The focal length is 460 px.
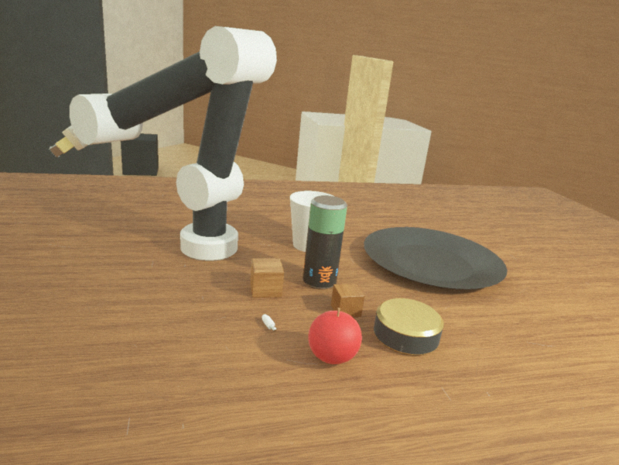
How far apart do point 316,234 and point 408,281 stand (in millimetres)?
189

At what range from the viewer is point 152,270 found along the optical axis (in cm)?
69.9

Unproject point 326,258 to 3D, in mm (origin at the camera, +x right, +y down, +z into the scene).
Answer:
(25, 38, 671)

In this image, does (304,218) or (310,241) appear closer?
(310,241)

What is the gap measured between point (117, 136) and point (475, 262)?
635 mm

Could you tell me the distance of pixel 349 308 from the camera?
62.4cm

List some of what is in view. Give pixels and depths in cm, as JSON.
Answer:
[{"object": "block", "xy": [347, 299], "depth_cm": 61.8}, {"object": "cube", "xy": [266, 278], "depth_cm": 64.5}, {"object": "can", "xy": [324, 241], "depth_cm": 66.0}]

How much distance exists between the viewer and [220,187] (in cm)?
70.9

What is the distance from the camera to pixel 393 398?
1.618ft

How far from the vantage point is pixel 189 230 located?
76.2cm

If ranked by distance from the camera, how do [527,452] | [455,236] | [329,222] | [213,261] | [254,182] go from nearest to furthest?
[527,452] < [329,222] < [213,261] < [455,236] < [254,182]

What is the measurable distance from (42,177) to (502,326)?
993 mm

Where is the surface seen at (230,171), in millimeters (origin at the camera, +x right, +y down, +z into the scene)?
(-123, -94, 718)

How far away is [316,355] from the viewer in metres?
0.526

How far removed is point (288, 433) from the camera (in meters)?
0.436

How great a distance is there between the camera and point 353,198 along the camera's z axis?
112.8cm

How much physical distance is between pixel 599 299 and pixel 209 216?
648 millimetres

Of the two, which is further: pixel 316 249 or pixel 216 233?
pixel 216 233
